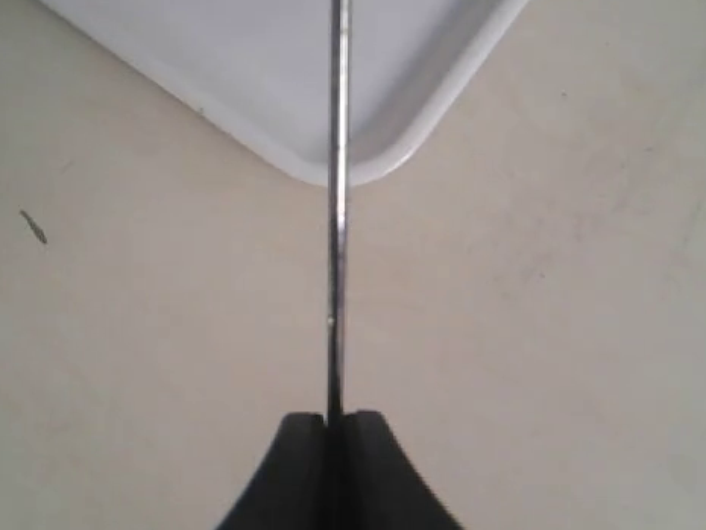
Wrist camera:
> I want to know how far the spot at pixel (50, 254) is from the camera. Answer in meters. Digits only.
0.246
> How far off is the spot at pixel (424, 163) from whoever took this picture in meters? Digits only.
0.237
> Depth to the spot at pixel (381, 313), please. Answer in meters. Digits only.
0.236
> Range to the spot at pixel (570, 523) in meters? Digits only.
0.227
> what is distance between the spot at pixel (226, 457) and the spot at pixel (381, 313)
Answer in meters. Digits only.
0.067
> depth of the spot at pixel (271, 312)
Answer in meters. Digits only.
0.239
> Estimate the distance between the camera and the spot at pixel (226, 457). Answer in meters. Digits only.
0.237
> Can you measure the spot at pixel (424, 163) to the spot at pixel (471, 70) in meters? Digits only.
0.031
